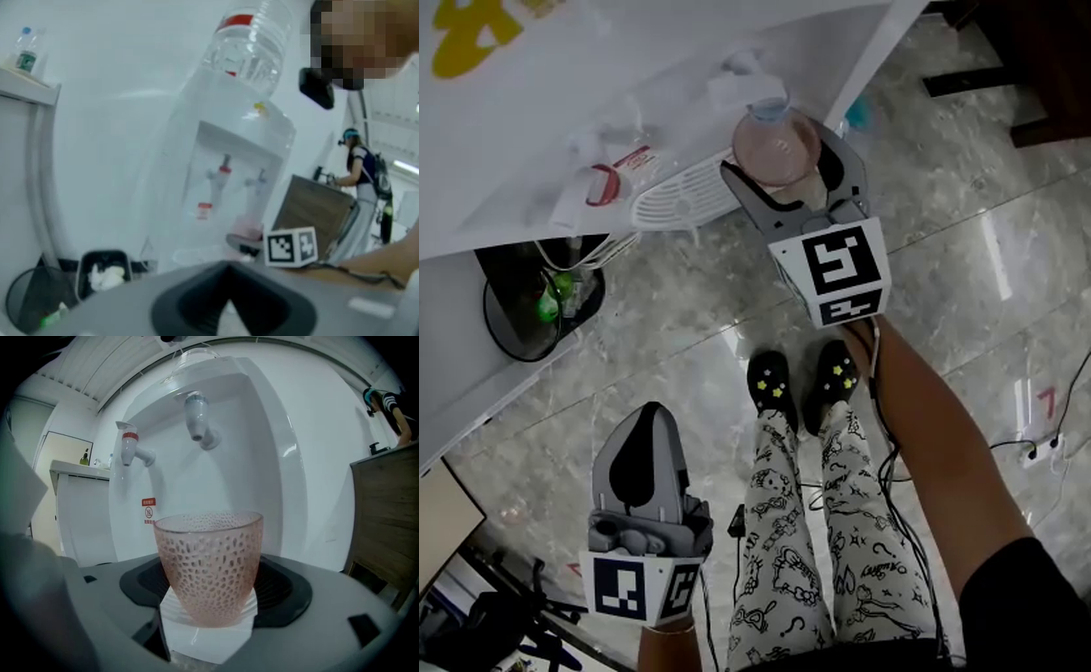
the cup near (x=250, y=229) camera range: 13.5 inches
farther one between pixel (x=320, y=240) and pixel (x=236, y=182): Pixel (x=320, y=240)
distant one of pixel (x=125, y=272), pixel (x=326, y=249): Pixel (x=326, y=249)
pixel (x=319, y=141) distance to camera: 42.9 inches
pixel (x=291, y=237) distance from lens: 7.2 inches
